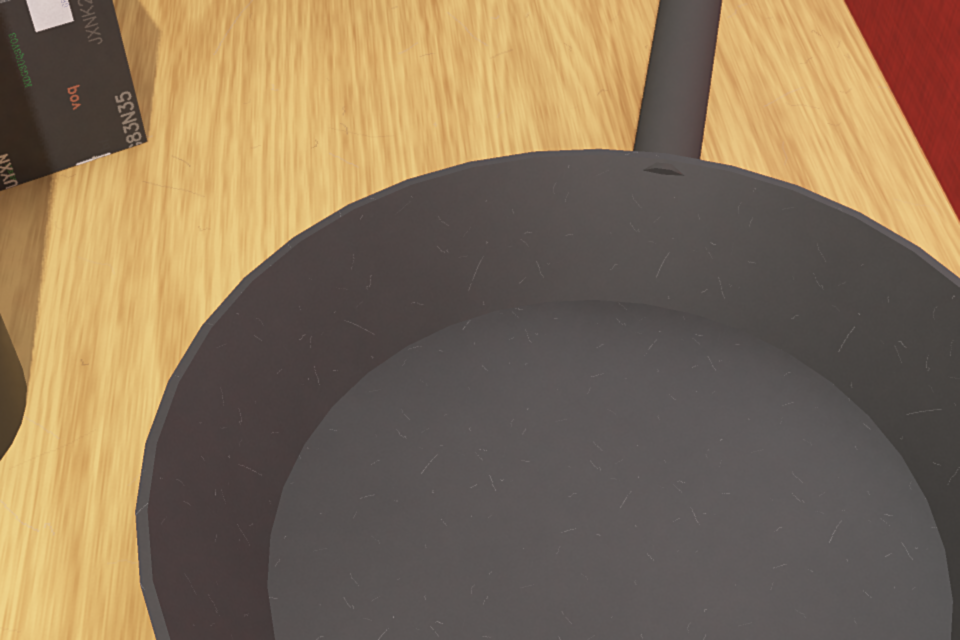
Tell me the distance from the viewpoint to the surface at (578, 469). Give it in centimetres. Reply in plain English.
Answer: I'd estimate 37.2 centimetres.
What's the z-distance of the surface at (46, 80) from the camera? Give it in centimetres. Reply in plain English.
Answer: The surface at (46, 80) sits about 44.1 centimetres away.
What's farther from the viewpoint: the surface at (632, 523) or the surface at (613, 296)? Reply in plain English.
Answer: The surface at (613, 296) is more distant.
